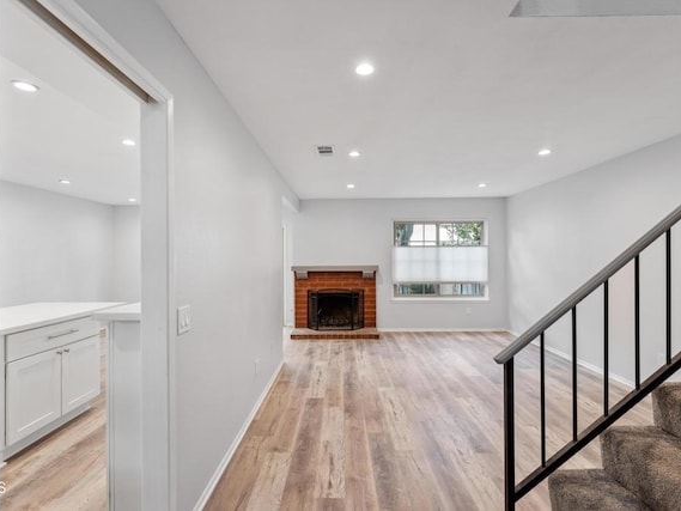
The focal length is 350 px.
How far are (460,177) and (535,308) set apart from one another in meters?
2.44

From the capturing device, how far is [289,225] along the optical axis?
282 inches

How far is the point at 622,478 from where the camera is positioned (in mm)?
1534

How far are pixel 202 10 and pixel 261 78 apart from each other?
0.60 m

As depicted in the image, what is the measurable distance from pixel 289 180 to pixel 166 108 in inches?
132

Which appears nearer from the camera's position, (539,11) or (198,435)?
(539,11)

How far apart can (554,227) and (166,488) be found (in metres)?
5.31

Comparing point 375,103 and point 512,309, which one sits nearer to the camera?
point 375,103

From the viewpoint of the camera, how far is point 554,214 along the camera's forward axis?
500 cm

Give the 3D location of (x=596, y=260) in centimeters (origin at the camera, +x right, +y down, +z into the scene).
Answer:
(303, 6, 418)

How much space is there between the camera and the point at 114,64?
123 centimetres

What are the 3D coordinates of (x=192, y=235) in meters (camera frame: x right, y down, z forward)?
(-0.76, -0.10, 1.79)

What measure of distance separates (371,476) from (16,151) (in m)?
4.28

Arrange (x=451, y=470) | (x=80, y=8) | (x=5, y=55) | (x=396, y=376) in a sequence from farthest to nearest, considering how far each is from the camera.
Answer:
(x=396, y=376) > (x=451, y=470) > (x=5, y=55) > (x=80, y=8)

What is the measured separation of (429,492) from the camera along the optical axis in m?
2.02

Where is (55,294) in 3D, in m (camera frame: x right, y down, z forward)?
(-4.54, 0.63, 5.56)

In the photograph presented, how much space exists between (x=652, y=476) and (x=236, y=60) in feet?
8.73

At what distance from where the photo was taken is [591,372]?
165 inches

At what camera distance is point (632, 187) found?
3.70 metres

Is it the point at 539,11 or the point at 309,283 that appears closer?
the point at 539,11

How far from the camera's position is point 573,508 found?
1.49 m

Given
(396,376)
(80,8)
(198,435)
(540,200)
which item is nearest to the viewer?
(80,8)

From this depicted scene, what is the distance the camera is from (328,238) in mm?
6529
